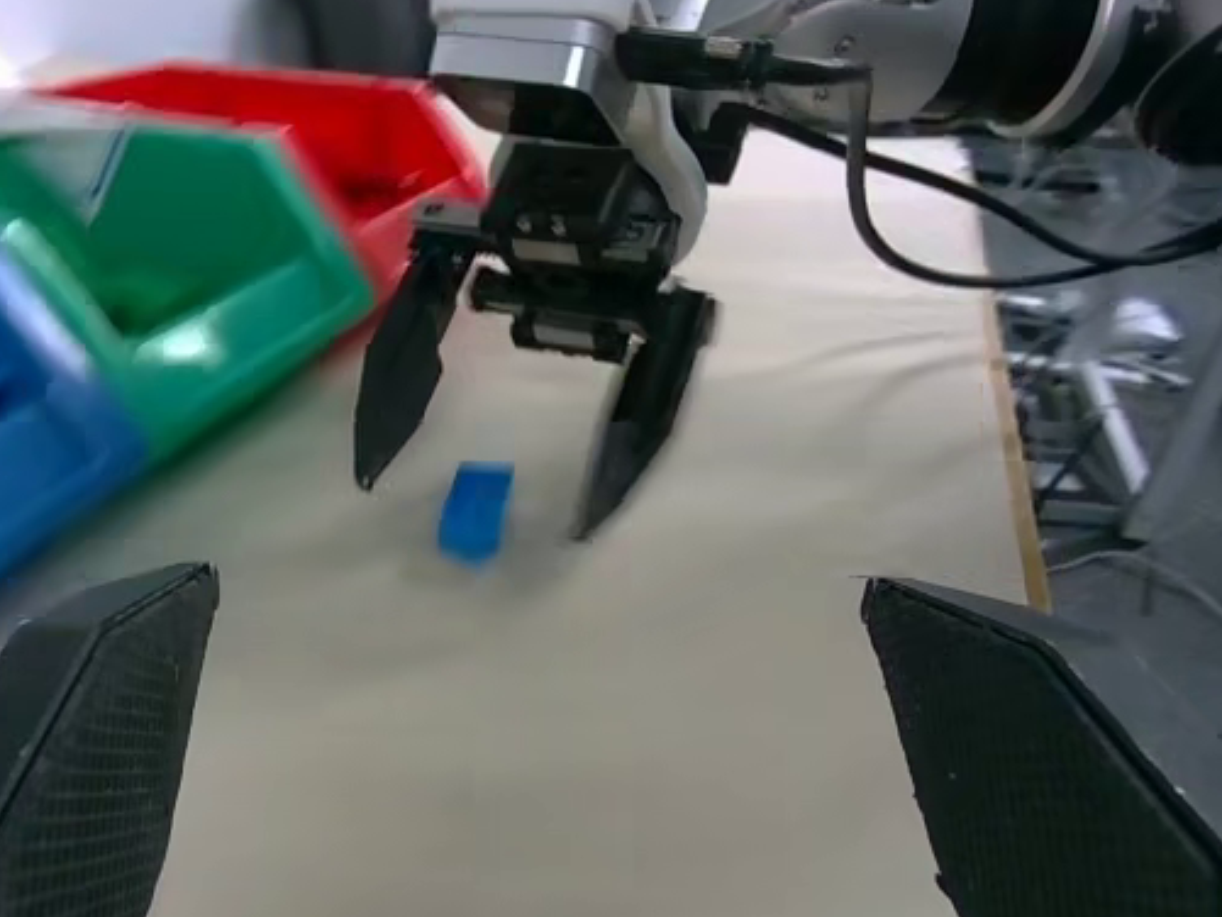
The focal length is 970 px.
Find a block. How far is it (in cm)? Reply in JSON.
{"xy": [476, 508], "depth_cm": 24.0}
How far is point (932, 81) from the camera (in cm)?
26.9
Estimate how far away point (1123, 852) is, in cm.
6.3
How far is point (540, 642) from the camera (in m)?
0.219
